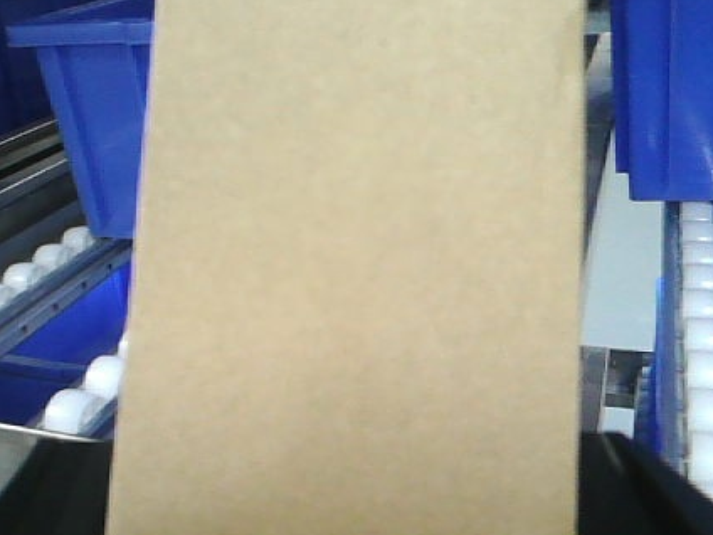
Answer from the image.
Query: Please determine whether the spot at (162,194) is closer to the camera than the spot at (73,42). Return a boolean.
Result: True
Query: Please determine whether the spot at (44,301) is closer to the camera than the spot at (577,47). Return a boolean.
Result: False
Query: How far back from the lens is the spot at (256,367) in millimeters? Tell me briefly.
Result: Roughly 92 millimeters.
Query: Estimate how far from the lens the spot at (444,271) is. (in millimeters) Tell me briefly.
Result: Looks like 91 millimeters.
Query: distance camera the spot at (229,47)
(in millimeters) Answer in a sentence.
Result: The depth is 97 millimeters.
Query: What's the straight distance from the spot at (577,47) over to the spot at (229,47) in millimeters? Answer in a sentence.
Result: It's about 39 millimeters.
